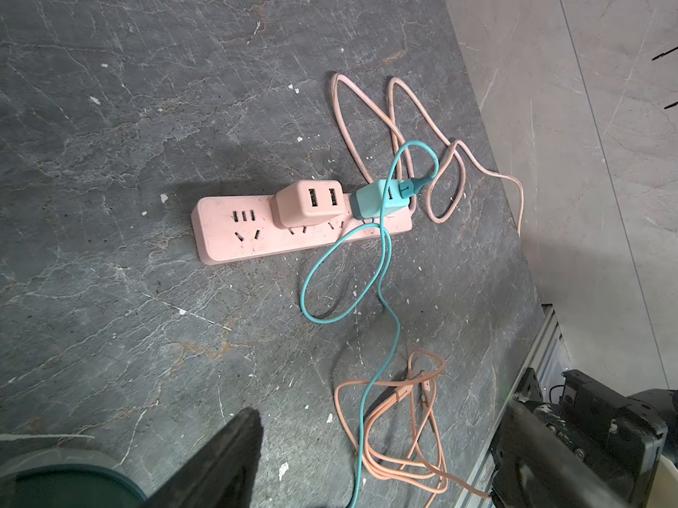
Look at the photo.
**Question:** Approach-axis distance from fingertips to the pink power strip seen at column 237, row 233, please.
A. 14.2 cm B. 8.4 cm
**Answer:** A. 14.2 cm

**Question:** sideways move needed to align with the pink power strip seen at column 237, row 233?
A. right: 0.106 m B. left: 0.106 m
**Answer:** B. left: 0.106 m

